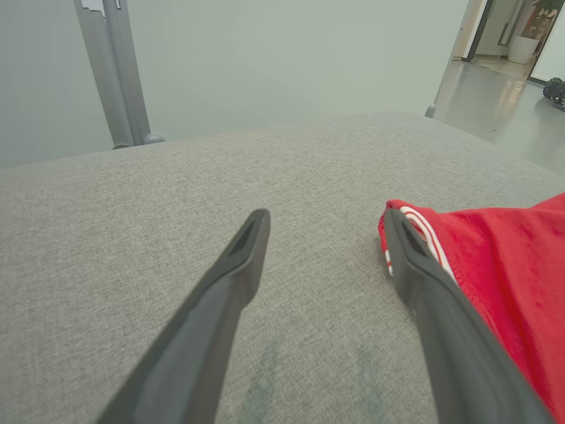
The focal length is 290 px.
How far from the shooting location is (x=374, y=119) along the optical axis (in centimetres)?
47.3

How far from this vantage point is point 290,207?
24.0 centimetres

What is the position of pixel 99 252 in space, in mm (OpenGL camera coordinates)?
(-115, -25, -193)

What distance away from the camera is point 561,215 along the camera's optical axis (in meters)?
0.186

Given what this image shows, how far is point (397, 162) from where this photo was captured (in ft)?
1.079

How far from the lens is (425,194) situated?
27.8 cm

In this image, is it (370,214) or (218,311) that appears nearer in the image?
(218,311)

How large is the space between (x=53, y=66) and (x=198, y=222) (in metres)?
0.472

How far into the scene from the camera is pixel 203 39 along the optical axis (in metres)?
0.566

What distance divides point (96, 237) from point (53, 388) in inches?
3.78

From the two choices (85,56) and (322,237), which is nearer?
(322,237)

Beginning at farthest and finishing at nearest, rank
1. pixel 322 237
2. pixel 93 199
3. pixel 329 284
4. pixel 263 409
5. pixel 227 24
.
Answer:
1. pixel 227 24
2. pixel 93 199
3. pixel 322 237
4. pixel 329 284
5. pixel 263 409

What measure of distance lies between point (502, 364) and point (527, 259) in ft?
0.563

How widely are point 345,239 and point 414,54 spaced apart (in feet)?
2.930

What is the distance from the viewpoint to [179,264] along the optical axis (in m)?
0.188

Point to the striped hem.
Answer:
(424, 226)

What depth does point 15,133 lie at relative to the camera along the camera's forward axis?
505 mm

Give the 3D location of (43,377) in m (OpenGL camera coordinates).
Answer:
(-0.106, -0.074, -0.135)
